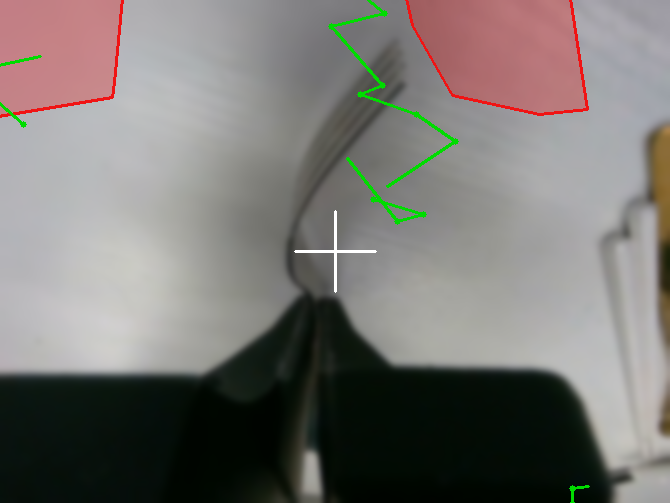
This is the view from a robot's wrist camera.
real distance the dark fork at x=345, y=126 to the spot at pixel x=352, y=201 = 0.025 metres.
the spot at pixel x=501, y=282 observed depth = 0.146 metres.
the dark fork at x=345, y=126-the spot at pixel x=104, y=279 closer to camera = The dark fork at x=345, y=126.
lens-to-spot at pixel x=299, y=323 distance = 0.114 metres.
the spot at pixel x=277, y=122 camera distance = 0.103 metres.
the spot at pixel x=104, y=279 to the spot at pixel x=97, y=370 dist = 0.062 metres.
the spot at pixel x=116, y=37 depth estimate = 0.088 metres.
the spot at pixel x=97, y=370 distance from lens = 0.178 metres.
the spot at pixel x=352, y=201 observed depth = 0.120 metres.
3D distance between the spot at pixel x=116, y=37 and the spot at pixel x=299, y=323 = 0.081 metres.
